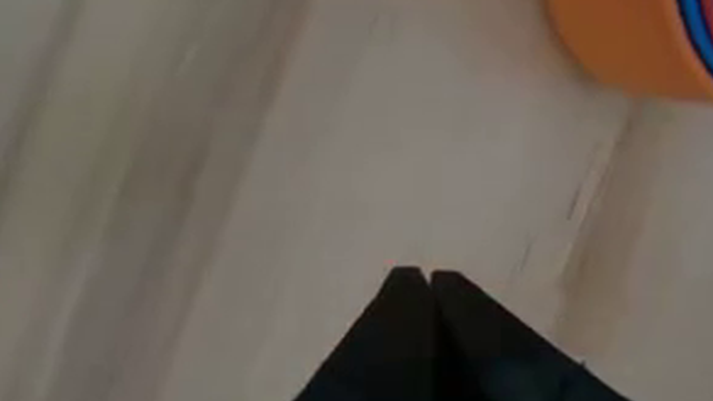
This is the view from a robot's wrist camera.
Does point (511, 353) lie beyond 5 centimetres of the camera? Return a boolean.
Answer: true
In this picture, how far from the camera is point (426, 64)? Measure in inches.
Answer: That's 8 inches.
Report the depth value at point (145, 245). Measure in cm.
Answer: 18 centimetres or so.
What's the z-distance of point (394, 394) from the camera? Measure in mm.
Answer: 70 millimetres.
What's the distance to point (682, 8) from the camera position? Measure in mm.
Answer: The depth is 175 millimetres.
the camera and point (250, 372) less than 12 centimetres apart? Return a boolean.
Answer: false
